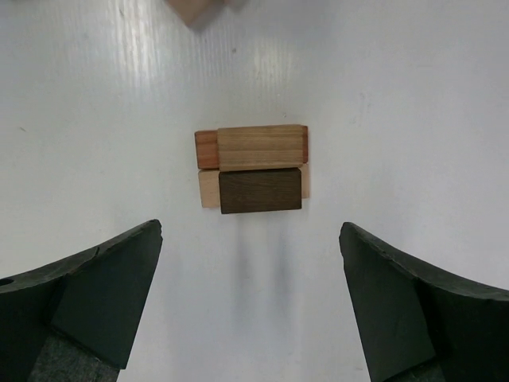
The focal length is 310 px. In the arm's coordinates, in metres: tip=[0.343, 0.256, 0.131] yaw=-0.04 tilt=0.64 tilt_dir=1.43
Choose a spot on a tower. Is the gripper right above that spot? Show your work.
Tower: pixel (253, 169)
Spot straight below the gripper: (246, 189)
Gap right in the image ≈ 0.005 m
Gap up in the image ≈ 0.014 m
Image right, in the arm's axes = (cos(yaw), sin(yaw)) = (cos(-0.04), sin(-0.04)) = (0.999, -0.040)
Image up, in the arm's axes = (-sin(yaw), cos(yaw)) = (0.040, 0.999)
Move = gap right × image right + gap up × image up = 0.005 × (0.999, -0.040) + 0.014 × (0.040, 0.999) = (0.006, 0.014) m
New position = tip + move = (0.343, 0.256) + (0.006, 0.014) = (0.349, 0.270) m
Distance to move = √(0.006² + 0.014²) = 0.015 m
Lined up (within 0.02 m)? 0.015 < 0.02, so yes
